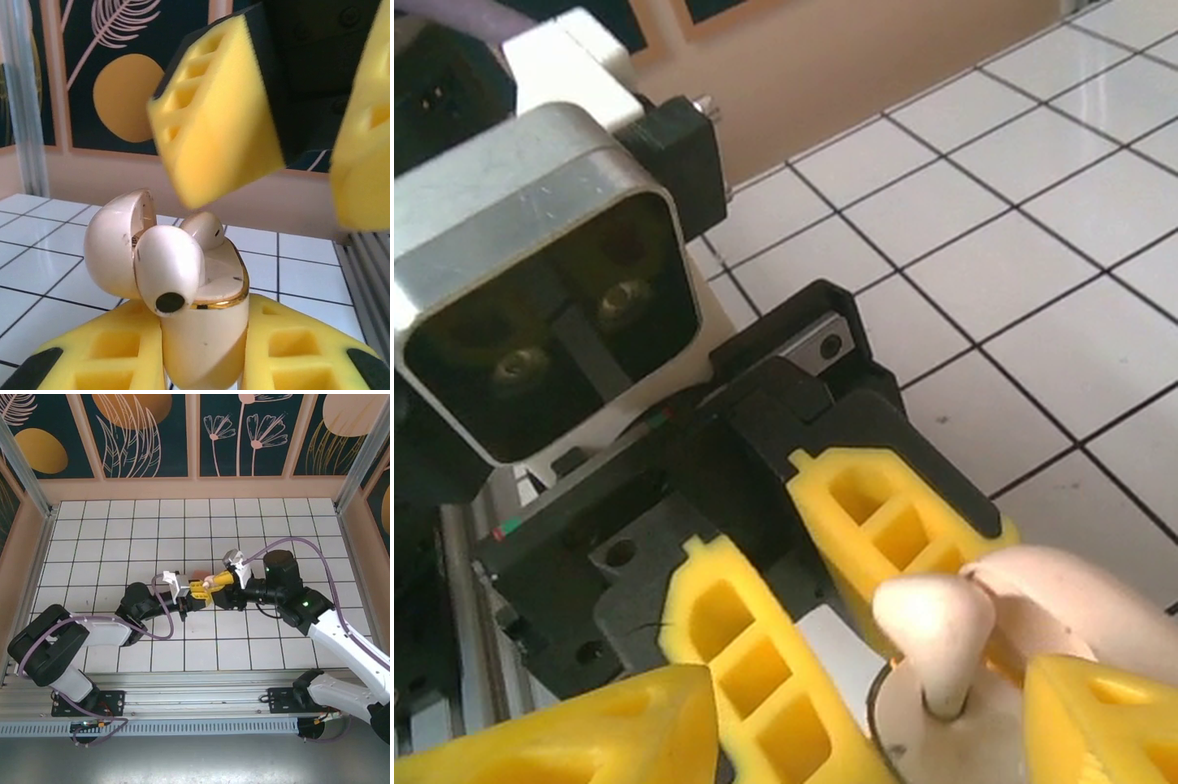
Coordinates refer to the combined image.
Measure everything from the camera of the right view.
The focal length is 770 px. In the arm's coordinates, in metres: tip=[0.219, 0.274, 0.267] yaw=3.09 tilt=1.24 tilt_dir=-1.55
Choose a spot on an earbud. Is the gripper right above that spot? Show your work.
Earbud: pixel (938, 626)
Going straight down, the gripper lands at: (897, 757)
Gap right in the image ≈ 0.009 m
Gap up in the image ≈ 0.012 m
Image right, in the arm's axes = (cos(yaw), sin(yaw)) = (cos(3.09), sin(3.09)) = (-0.999, 0.052)
Image up, in the arm's axes = (-sin(yaw), cos(yaw)) = (-0.052, -0.999)
Move = gap right × image right + gap up × image up = 0.009 × (-0.999, 0.052) + 0.012 × (-0.052, -0.999) = (-0.010, -0.012) m
Goal = tip + move = (0.219, 0.274) + (-0.010, -0.012) = (0.209, 0.262) m
Distance to move = √((-0.010)² + (-0.012)²) = 0.016 m
Lined up (within 0.02 m)? 0.016 < 0.02, so yes
